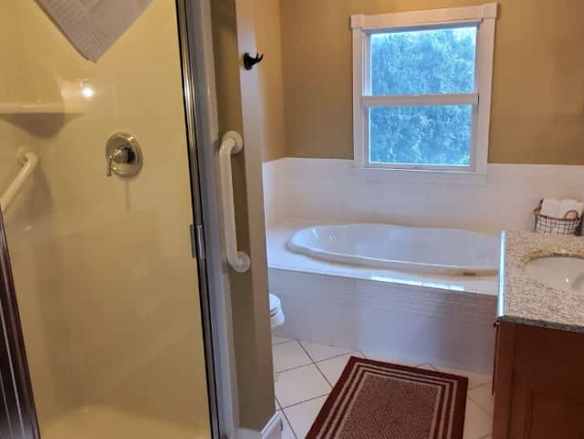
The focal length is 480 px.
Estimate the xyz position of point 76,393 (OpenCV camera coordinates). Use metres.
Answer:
(-0.87, 0.72, 2.08)

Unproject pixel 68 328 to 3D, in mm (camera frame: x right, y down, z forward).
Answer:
(-891, 440, 2051)

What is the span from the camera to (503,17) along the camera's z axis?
9.44 ft

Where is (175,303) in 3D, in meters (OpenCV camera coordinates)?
(-0.41, 0.31, 1.81)

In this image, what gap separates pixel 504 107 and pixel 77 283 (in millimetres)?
2650

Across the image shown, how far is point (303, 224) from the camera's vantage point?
355 cm

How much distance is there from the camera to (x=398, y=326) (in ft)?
8.08

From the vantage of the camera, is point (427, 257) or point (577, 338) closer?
point (577, 338)

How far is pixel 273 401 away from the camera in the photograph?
1.81 meters

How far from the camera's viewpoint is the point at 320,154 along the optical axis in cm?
359

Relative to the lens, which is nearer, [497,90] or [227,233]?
[227,233]

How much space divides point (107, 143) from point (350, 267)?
1.39 m

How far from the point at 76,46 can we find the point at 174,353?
1141 mm

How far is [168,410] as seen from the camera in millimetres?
1948

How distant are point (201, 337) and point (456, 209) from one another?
221 centimetres

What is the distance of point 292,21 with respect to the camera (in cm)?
342

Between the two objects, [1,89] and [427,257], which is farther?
[427,257]

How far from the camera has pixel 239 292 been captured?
1.64 meters

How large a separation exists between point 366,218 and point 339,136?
644 millimetres

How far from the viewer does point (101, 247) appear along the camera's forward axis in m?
1.95

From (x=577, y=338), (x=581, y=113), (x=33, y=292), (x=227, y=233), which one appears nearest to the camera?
(x=577, y=338)

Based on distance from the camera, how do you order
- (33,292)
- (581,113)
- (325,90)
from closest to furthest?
(33,292) → (581,113) → (325,90)

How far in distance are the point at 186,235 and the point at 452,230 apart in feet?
7.00
